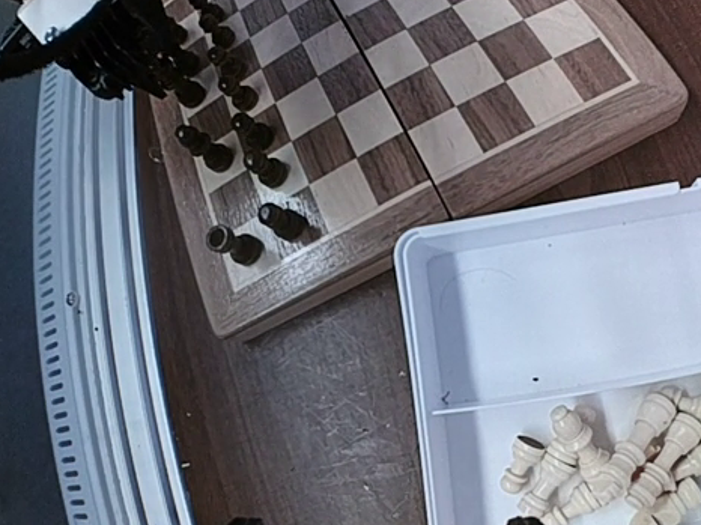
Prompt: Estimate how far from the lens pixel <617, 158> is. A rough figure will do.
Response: Maybe 9 in.

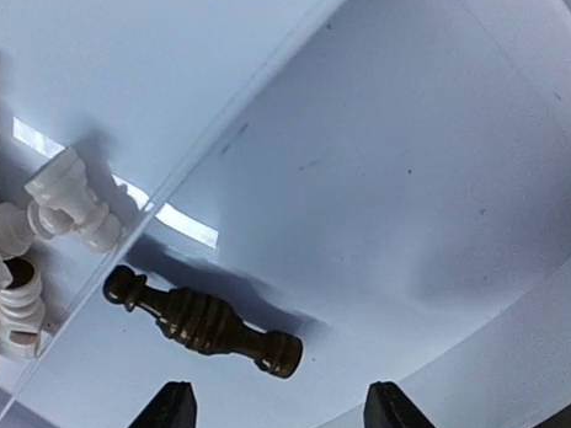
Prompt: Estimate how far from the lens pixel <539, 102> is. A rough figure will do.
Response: Maybe 3 in.

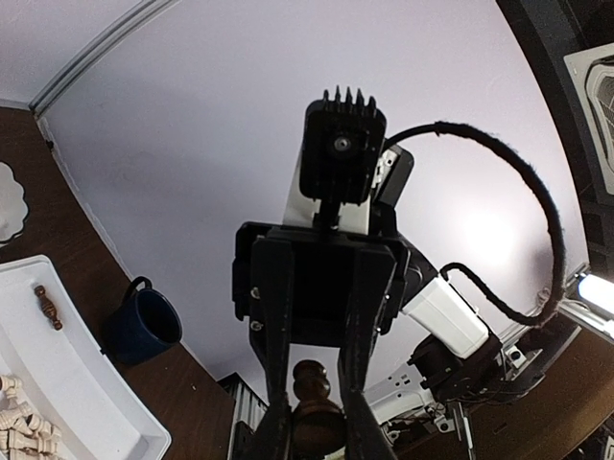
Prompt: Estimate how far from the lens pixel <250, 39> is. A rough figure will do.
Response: Maybe 20 in.

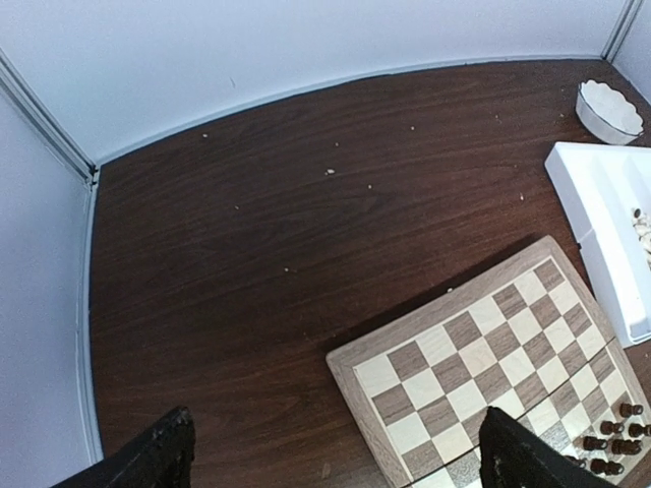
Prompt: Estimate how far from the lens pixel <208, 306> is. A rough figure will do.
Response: Maybe 14 in.

